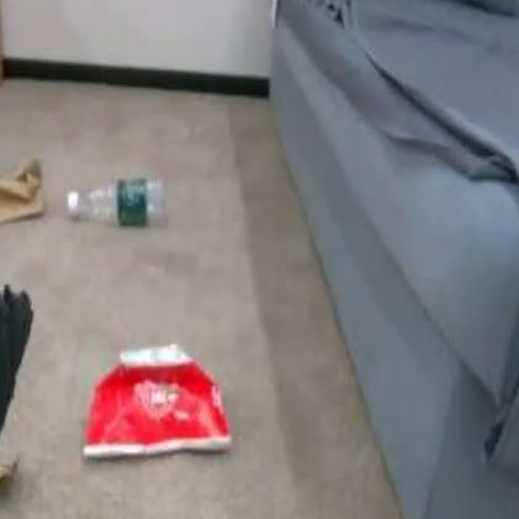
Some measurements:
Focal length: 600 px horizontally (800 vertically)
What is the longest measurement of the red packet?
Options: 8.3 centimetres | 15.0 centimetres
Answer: 15.0 centimetres
